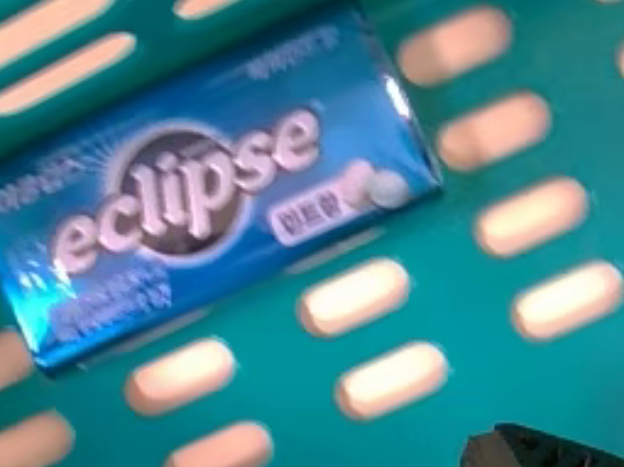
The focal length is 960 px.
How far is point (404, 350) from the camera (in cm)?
18.7
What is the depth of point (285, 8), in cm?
16.2
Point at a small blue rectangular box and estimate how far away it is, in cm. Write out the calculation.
Position in the image: (267, 152)
Endpoints: (0, 281), (400, 91)
Span in pixels = √((400 - 0)² + (281 - 91)²) = 443 px
True span ≈ 7.6 cm
Distance = focal length × true span / span in pixels = 960 × 7.6 / 443 = 16.5 cm
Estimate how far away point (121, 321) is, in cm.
16.6
